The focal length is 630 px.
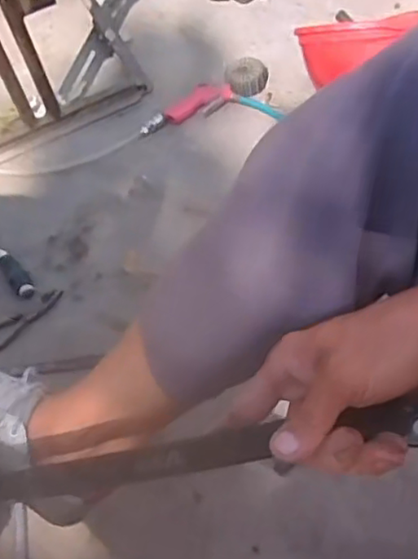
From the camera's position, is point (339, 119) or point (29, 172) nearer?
point (339, 119)

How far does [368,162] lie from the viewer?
15.53 inches

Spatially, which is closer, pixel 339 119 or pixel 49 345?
pixel 339 119

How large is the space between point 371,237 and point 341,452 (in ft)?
0.459

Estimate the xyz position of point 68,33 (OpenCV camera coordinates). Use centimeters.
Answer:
(-27.1, -46.9, 122.9)

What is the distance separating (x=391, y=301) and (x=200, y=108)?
0.811 meters

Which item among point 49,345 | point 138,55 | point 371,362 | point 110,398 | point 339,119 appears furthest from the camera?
point 138,55

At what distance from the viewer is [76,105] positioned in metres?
1.118

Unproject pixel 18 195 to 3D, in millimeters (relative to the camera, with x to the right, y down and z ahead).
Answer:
(-324, -142, 1064)

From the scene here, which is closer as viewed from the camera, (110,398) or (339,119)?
(339,119)

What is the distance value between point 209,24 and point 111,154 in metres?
0.357

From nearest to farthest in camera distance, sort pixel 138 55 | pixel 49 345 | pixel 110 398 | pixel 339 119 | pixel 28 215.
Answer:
pixel 339 119
pixel 110 398
pixel 49 345
pixel 28 215
pixel 138 55

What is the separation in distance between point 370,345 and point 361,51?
71.2 centimetres

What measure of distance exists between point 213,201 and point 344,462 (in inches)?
29.34

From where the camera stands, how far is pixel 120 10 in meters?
1.289

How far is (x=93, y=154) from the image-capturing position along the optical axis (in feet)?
3.578

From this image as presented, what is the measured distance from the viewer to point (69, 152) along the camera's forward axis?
1099mm

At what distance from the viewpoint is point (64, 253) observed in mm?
1001

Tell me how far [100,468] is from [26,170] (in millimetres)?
784

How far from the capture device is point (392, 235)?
407 mm

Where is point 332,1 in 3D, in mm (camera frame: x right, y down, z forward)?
(230, -521, 1243)

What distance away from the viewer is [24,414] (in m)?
0.519

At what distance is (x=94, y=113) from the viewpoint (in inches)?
44.22
